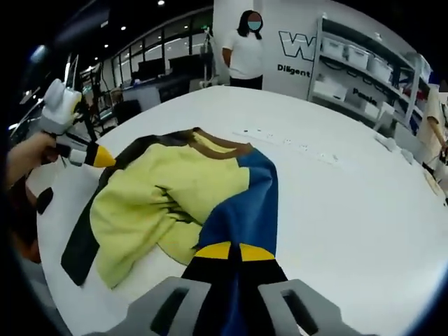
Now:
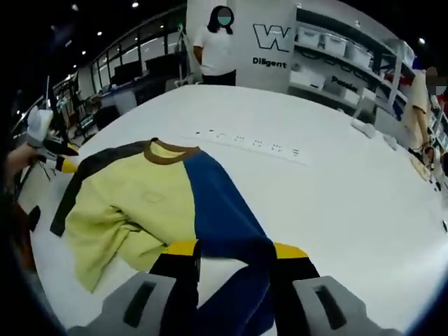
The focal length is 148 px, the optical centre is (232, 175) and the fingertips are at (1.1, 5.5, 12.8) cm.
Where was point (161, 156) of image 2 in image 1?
[213, 149]
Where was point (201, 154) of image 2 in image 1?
[253, 151]
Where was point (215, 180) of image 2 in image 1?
[267, 179]
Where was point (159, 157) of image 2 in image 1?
[211, 150]
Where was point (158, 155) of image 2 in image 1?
[210, 148]
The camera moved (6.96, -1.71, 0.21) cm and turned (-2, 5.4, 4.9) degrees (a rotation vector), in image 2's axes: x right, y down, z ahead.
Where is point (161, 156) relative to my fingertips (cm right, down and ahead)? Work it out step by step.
Match in image 1: (213, 149)
Lens distortion: too large to triangulate
Depth ≈ 27.1 cm
Right of the camera ≈ -14.2 cm
Down from the camera ≈ -3.8 cm
From the fingertips = (right, down, depth) − fingertips = (-14.2, -3.8, 27.1) − (1.1, 5.5, 12.8) = (-15.3, -9.3, 14.3) cm
Is that point where the fingertips would close? no
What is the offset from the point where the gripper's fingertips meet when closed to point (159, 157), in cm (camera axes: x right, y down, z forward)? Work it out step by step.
Match in image 1: (211, 150)
Lens distortion: too large to triangulate
Depth ≈ 26.9 cm
Right of the camera ≈ -14.5 cm
Down from the camera ≈ -3.7 cm
From the fingertips = (right, down, depth) − fingertips = (-14.5, -3.7, 26.9) − (1.1, 5.5, 12.8) = (-15.6, -9.2, 14.1) cm
Is that point where the fingertips would close? no
